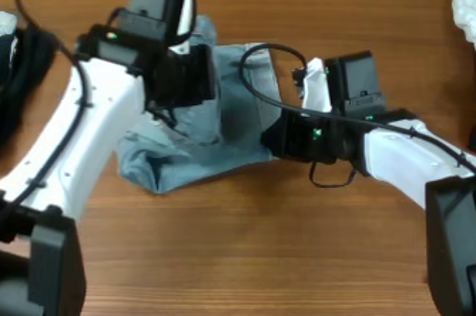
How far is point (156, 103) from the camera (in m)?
0.800
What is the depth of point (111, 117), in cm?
57.7
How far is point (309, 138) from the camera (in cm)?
86.5
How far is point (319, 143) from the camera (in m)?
0.853
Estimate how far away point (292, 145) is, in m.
0.877
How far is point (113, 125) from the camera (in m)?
0.586
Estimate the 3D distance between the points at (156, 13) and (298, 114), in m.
0.284
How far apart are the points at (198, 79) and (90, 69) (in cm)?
21.2
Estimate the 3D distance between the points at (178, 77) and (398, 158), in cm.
26.2
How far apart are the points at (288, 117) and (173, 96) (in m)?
0.177
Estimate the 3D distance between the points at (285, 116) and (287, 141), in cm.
3.5
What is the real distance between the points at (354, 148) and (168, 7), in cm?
25.7
